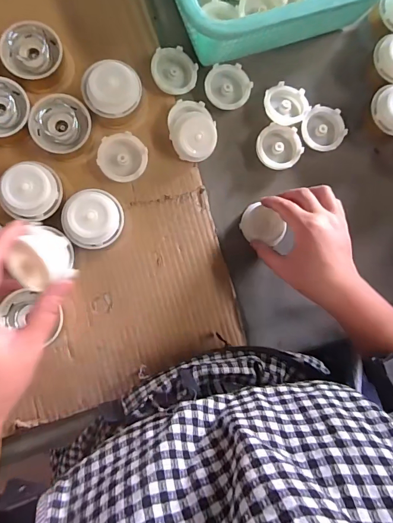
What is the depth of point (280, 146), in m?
0.460
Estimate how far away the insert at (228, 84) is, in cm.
46.2
